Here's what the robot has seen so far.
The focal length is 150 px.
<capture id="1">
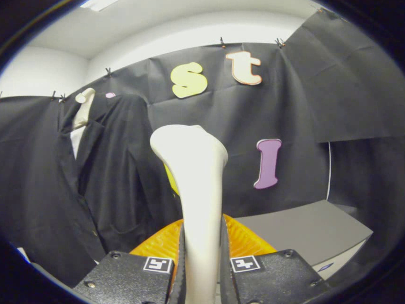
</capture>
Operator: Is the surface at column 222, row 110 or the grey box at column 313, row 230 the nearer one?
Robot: the grey box at column 313, row 230
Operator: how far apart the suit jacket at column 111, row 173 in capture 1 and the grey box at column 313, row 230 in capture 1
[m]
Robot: 0.550 m
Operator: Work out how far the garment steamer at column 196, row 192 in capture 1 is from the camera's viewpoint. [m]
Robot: 0.128 m
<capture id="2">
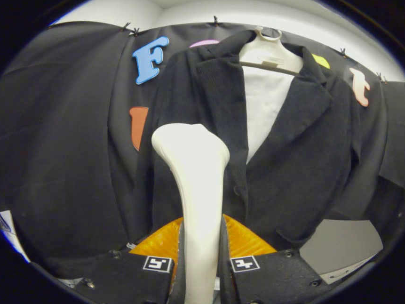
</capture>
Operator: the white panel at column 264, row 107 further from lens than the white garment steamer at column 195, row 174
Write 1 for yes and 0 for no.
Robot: 1
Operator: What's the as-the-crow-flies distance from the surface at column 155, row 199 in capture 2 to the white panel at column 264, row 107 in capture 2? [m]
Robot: 0.269 m
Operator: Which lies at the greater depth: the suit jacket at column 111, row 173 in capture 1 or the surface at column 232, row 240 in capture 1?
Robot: the suit jacket at column 111, row 173 in capture 1
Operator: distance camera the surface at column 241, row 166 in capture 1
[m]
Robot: 0.739 m
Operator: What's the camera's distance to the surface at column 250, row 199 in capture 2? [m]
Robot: 0.229 m
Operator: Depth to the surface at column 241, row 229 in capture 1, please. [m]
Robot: 0.107 m
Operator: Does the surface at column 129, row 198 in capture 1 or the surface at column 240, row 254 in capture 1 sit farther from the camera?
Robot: the surface at column 129, row 198 in capture 1
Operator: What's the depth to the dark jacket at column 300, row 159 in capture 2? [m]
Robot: 0.207 m
